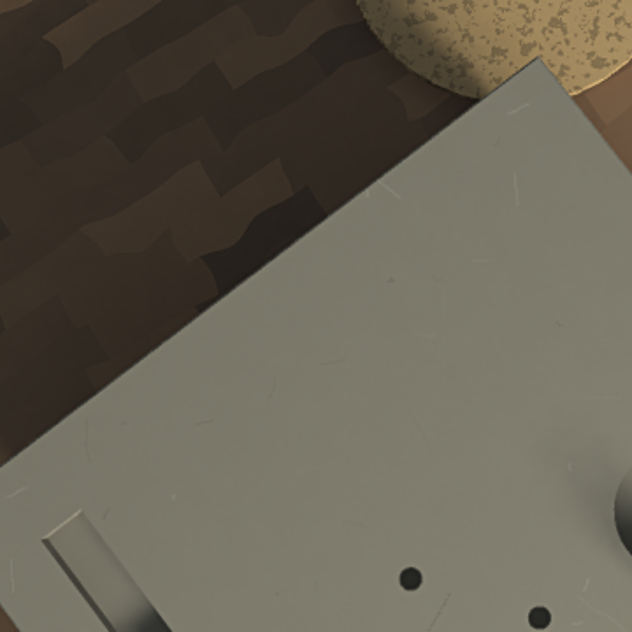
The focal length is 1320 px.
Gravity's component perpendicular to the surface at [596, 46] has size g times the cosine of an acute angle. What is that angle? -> 0 deg
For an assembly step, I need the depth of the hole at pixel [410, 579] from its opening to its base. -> 0.4 cm
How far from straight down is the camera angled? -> 7 deg
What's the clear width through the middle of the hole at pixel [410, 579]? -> 0.5 cm
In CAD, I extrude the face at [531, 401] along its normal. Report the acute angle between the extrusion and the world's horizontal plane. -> 90 deg
